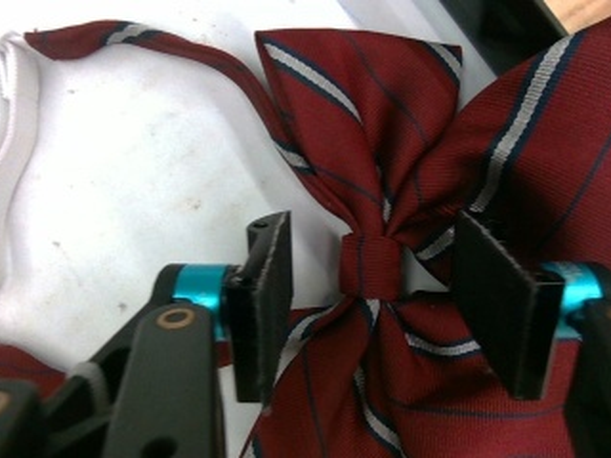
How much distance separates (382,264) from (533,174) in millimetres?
40

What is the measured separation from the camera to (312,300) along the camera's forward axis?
11.7 centimetres

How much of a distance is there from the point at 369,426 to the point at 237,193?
0.073m

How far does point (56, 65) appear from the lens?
0.125 meters

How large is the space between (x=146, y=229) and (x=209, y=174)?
24 mm

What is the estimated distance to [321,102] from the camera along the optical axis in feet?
0.335

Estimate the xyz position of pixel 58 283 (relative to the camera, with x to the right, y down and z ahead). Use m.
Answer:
(-0.070, 0.016, 0.122)

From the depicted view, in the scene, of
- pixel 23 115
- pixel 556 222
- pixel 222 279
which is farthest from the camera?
pixel 23 115

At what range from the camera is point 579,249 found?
0.091 m

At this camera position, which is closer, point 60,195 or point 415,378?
point 415,378

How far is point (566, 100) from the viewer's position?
0.087 m

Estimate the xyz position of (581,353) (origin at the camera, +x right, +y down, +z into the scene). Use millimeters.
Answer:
(43, 19, 62)

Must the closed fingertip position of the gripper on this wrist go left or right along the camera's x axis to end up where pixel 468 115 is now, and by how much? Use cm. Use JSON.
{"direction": "right", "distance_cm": 2.5}

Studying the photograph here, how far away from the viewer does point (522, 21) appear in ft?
0.315

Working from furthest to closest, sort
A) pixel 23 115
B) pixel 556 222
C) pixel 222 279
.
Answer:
pixel 23 115 > pixel 556 222 > pixel 222 279

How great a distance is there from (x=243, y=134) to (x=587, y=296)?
0.093 m

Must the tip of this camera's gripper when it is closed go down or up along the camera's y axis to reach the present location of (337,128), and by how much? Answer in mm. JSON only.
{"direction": "up", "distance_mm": 31}

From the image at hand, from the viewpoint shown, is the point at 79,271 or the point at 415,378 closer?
the point at 415,378

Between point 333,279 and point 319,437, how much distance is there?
40mm

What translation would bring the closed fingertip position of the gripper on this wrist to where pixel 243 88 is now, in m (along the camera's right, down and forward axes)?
(-0.033, -0.045, 0.004)

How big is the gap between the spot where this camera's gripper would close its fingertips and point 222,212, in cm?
4.1

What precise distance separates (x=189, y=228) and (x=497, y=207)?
8.2cm

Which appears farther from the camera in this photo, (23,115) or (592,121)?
(23,115)

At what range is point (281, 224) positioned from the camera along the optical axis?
8.9 centimetres

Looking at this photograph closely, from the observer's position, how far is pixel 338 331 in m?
0.101

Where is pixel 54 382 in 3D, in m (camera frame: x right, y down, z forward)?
(-0.068, 0.042, 0.116)

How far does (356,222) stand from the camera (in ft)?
0.343
